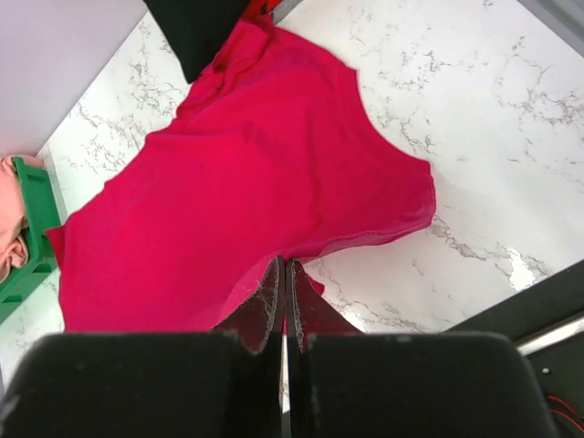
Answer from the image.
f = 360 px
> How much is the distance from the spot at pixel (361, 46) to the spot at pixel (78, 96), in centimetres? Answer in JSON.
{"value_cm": 60.8}
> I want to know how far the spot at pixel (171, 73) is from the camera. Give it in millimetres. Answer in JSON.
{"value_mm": 599}
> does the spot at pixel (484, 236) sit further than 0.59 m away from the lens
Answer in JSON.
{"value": false}
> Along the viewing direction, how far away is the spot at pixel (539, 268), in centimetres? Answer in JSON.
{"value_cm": 31.9}
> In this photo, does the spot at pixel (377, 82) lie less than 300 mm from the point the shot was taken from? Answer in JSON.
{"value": false}
